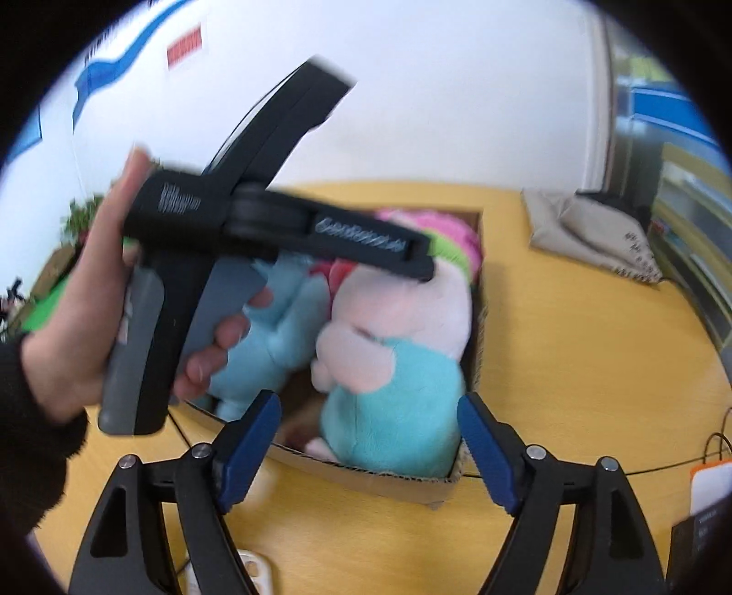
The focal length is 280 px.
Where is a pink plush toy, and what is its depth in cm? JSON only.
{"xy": [390, 350], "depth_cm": 15.5}
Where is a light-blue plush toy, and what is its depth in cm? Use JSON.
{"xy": [278, 346], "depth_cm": 21.9}
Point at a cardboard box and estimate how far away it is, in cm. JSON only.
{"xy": [423, 490], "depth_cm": 13.5}
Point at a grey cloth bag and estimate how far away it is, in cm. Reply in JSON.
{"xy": [590, 232], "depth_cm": 39.2}
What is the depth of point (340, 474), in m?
0.150
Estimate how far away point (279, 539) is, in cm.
16.0
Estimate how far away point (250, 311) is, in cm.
21.9
